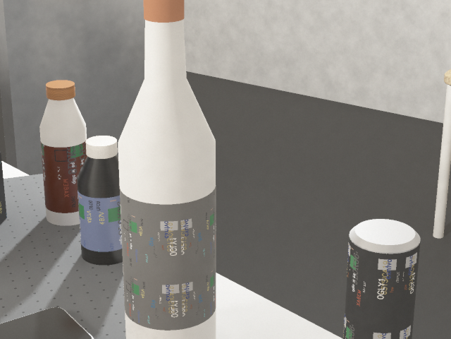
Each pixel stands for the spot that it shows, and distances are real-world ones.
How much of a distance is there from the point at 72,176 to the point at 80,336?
0.806 feet

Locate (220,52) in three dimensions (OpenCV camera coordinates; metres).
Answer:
(-0.022, -0.482, 3.982)

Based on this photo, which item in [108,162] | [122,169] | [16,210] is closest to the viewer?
[122,169]

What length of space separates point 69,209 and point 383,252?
0.438 meters

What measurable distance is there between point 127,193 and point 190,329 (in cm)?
12.4

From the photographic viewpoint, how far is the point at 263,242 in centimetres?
260.4

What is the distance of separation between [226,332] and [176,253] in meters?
0.131

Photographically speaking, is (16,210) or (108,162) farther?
(16,210)

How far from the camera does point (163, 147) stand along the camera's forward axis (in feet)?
2.348

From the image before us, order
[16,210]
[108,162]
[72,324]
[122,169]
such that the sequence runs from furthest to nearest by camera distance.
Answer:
[16,210] > [108,162] > [72,324] > [122,169]

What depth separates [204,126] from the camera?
2.413 ft

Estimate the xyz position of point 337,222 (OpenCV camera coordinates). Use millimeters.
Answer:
(315, 150, 2720)

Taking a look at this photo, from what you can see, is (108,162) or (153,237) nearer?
(153,237)

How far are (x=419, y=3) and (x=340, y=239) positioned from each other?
1.169 meters

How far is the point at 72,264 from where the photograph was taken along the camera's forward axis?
37.78 inches

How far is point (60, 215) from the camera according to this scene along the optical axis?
1038mm

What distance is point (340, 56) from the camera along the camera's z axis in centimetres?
366.5

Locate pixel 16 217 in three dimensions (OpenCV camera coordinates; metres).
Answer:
(-0.230, 0.052, 1.062)

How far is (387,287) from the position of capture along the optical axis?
712 millimetres

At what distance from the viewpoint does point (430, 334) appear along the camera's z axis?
85.70 inches

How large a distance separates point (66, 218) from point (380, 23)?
2.660 metres

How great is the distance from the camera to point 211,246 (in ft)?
2.516

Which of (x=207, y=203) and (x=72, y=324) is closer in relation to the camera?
(x=207, y=203)
